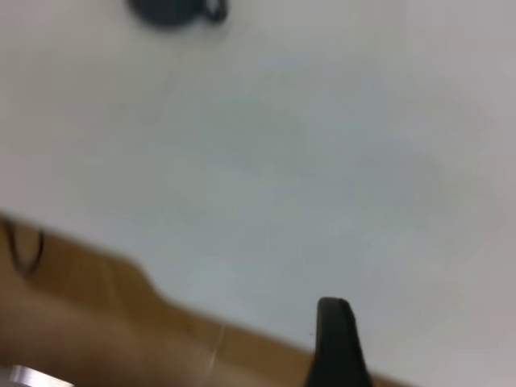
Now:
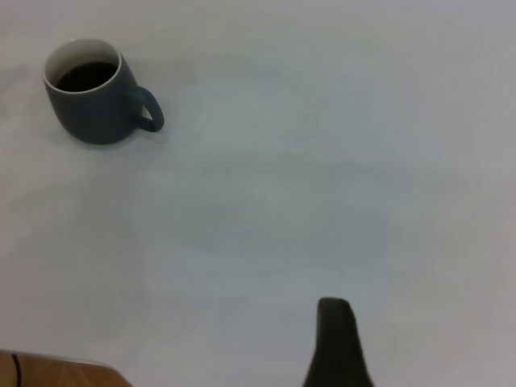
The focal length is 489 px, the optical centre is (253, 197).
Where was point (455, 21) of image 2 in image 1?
out of view
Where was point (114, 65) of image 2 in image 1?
out of view
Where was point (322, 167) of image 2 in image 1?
[383, 112]
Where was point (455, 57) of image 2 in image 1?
out of view
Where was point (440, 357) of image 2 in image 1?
[460, 325]
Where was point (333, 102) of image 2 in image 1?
[409, 43]
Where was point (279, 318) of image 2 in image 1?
[308, 256]
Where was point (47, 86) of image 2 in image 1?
out of view
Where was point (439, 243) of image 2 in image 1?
[487, 213]
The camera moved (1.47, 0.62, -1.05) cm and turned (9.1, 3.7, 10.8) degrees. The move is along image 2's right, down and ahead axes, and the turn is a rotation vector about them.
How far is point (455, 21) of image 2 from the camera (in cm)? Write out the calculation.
In image 1: out of view, so can't triangulate
Depth: about 67.0 cm
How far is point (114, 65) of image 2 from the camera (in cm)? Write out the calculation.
In image 1: out of view, so can't triangulate
Depth: about 53.6 cm
